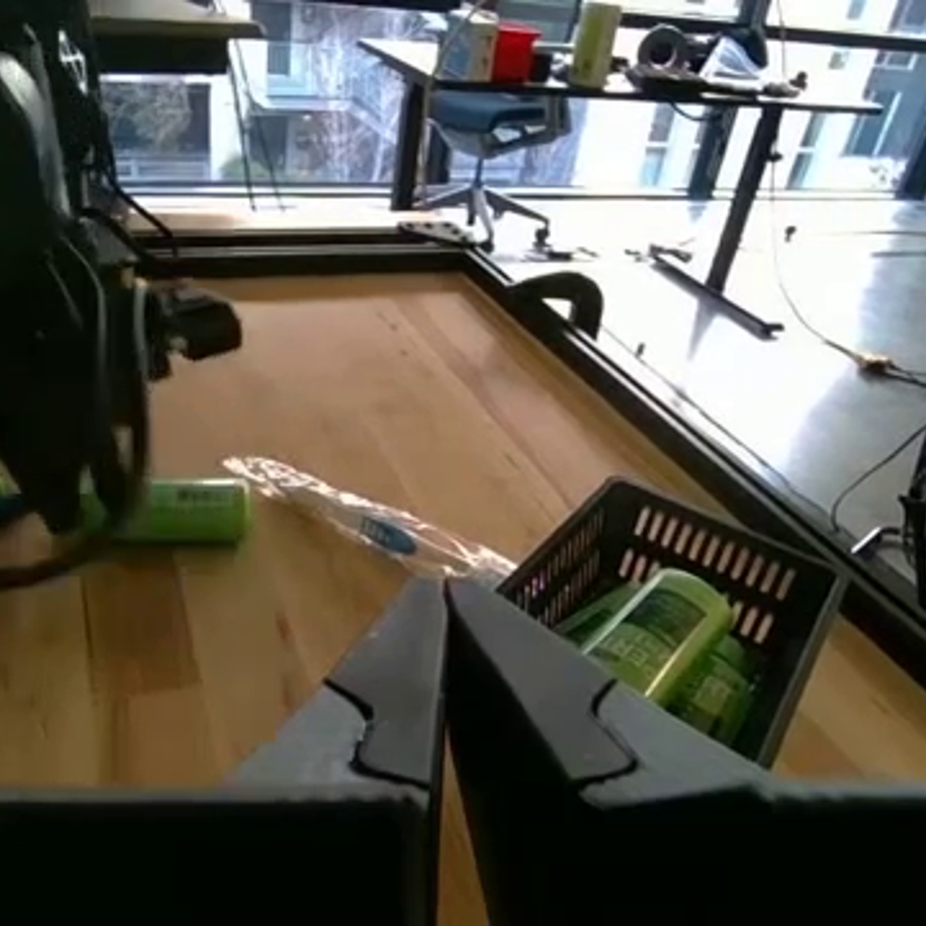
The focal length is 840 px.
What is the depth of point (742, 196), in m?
3.141
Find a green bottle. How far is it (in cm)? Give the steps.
Pixel: (670, 628)
Edge pixels: (629, 605), (700, 660)
Size in pixels = sqrt((700 - 629)^2 + (660 - 605)^2) = 90 px
Real size: about 3.4 cm
Depth = focal length * real size / size in pixels = 840 * 3.4 / 90 = 31.7 cm
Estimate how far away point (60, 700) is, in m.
0.326
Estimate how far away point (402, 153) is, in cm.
266.9
